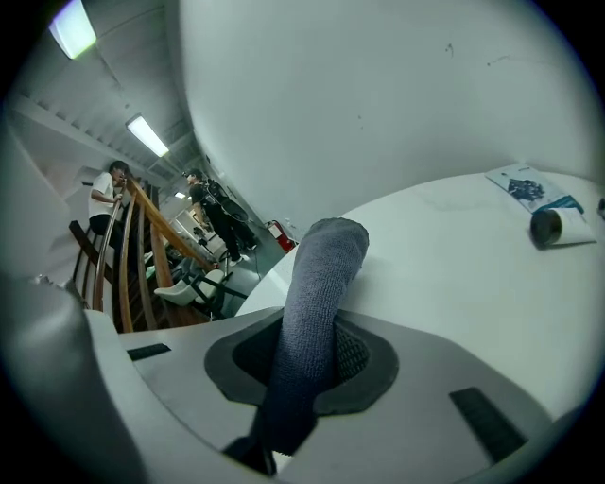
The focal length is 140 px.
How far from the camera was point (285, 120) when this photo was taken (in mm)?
455

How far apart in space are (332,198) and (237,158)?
105.8 cm

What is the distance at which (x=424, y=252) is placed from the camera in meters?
0.131

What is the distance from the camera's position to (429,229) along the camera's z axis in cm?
14.5

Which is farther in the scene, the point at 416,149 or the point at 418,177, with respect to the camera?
the point at 418,177

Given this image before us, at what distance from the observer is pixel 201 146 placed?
2015 millimetres

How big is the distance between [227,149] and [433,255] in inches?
64.44

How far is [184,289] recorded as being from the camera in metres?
0.928

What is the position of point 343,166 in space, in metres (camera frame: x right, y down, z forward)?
(0.130, -0.240, 0.441)

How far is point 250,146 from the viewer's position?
819 millimetres

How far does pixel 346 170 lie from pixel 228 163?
162.9 cm

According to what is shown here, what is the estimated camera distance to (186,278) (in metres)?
1.322

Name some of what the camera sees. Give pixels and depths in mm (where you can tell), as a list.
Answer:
- cloth (325, 256): 99 mm
- worktop (455, 274)

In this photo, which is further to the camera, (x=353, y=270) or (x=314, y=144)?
(x=314, y=144)

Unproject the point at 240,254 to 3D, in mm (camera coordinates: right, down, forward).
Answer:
(-1237, 314, 2619)

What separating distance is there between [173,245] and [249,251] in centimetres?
132.6

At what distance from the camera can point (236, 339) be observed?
5.7 centimetres

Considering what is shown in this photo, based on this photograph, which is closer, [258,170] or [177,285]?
[258,170]
